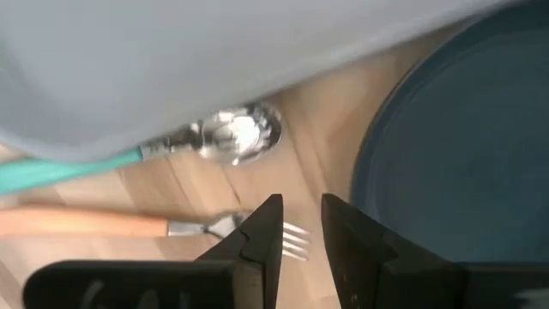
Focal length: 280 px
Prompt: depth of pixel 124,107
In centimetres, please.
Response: Approximately 15.9 centimetres.

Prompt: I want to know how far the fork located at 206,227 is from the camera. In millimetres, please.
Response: Approximately 189 millimetres.

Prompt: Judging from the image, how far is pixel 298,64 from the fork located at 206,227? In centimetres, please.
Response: Approximately 12.2 centimetres.

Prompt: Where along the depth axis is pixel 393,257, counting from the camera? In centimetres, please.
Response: Approximately 5.9 centimetres.

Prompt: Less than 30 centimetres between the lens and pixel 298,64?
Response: Yep.

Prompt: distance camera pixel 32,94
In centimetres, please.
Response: Approximately 15.5 centimetres.

